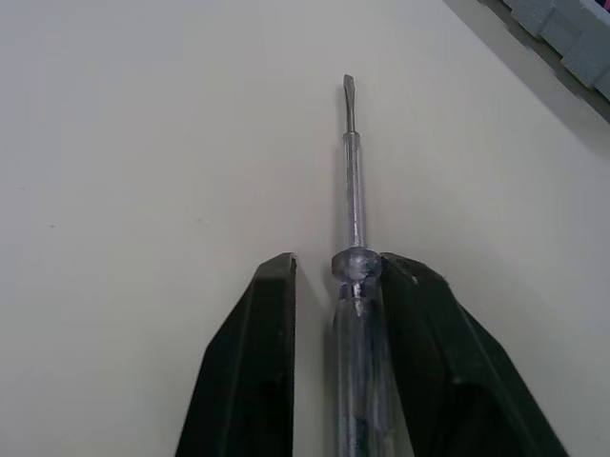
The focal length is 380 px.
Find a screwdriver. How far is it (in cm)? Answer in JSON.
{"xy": [365, 424], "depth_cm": 7.9}
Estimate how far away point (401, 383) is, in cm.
7.7
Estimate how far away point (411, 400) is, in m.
0.072
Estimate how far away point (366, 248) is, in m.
0.098
